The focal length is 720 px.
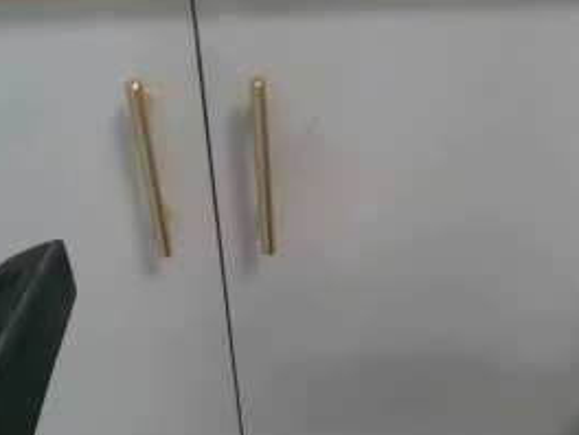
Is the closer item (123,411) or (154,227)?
(154,227)

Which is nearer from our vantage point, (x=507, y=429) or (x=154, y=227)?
(x=154, y=227)

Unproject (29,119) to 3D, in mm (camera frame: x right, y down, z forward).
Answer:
(-165, -61, 454)

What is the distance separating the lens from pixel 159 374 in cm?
61.1

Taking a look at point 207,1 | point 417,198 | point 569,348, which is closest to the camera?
point 207,1

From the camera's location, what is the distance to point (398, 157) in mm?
479

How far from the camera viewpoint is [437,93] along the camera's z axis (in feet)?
1.476

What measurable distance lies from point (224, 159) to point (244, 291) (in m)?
0.122

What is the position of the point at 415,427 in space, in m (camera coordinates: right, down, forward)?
(0.122, 0.204, 0.672)

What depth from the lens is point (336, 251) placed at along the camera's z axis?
52.7 cm

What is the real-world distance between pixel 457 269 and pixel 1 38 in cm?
35.0

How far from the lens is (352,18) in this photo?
418mm

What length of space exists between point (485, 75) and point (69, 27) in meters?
0.249

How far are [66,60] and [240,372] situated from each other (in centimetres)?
30.7

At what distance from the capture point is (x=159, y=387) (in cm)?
62.4

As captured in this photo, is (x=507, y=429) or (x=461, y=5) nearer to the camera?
(x=461, y=5)

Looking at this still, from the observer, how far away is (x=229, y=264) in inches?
20.99

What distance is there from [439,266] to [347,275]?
70 mm

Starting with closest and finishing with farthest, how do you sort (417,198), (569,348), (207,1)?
(207,1), (417,198), (569,348)

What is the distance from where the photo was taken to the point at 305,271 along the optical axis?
0.539 meters

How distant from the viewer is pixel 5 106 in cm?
44.8

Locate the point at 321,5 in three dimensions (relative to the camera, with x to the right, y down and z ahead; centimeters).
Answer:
(1.8, -11.9, 41.3)

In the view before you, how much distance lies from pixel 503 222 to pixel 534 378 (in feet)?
0.632
